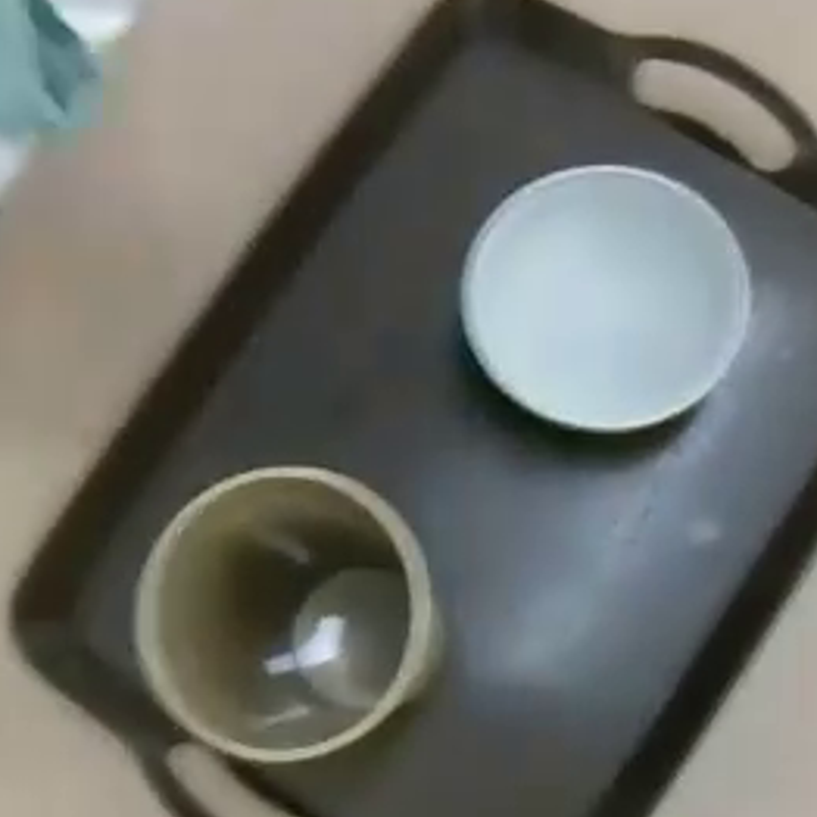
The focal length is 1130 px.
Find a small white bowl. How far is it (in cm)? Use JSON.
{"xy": [603, 279], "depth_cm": 46.9}
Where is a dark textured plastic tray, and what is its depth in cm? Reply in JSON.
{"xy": [609, 572], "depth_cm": 48.5}
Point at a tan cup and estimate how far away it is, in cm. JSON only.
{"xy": [229, 603], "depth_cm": 41.2}
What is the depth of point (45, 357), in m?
0.538
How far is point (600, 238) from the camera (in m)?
0.467
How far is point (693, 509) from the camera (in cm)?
48.4
